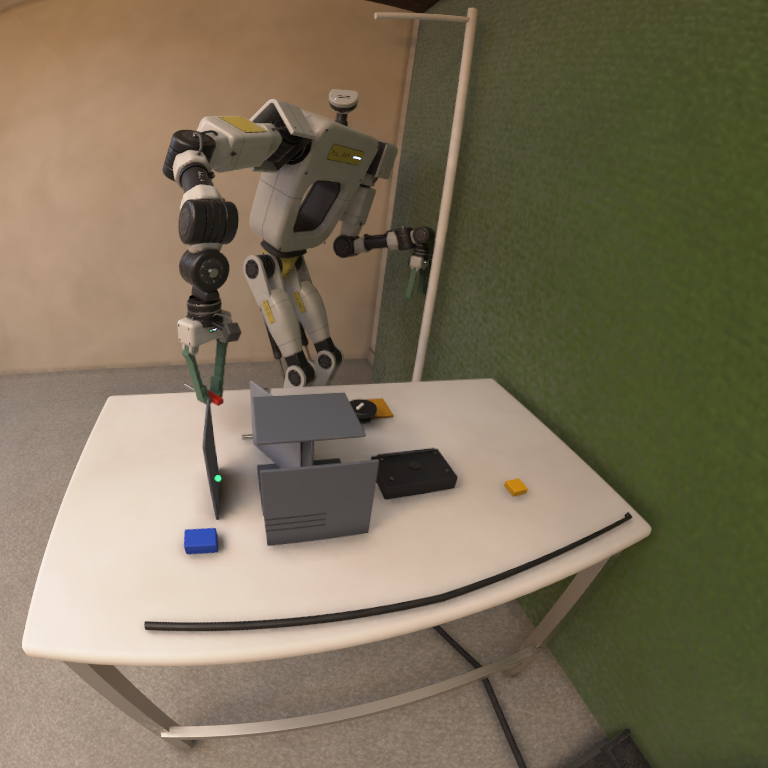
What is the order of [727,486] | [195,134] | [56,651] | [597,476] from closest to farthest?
[56,651]
[727,486]
[195,134]
[597,476]

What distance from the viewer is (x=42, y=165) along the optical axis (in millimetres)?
1546

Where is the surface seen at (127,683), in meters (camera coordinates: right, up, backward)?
(-0.457, -0.534, -0.456)

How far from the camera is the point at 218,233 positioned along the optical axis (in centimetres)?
57.6

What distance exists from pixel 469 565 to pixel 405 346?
4.633ft

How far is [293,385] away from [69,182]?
2.050 meters

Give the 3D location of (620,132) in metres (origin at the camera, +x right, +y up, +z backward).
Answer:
(0.534, 0.568, -0.656)

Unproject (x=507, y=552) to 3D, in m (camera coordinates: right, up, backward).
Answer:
(0.201, -0.274, -0.583)

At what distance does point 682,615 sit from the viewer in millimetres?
556

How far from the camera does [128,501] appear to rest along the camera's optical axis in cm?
55.5

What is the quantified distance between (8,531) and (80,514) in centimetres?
124.5

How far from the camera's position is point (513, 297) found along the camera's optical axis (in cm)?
111.1

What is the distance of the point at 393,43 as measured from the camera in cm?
191.8

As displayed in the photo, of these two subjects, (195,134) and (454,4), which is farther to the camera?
(454,4)

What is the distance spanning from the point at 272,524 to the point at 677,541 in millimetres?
766

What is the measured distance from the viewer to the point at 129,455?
0.655 m

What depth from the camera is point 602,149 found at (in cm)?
71.7

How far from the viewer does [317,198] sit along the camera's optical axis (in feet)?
4.686

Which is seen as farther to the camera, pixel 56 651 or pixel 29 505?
pixel 29 505

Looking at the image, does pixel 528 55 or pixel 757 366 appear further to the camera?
pixel 528 55

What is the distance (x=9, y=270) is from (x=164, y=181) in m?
1.292

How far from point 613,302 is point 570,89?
0.591 metres

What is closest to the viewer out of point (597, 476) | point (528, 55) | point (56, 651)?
point (56, 651)
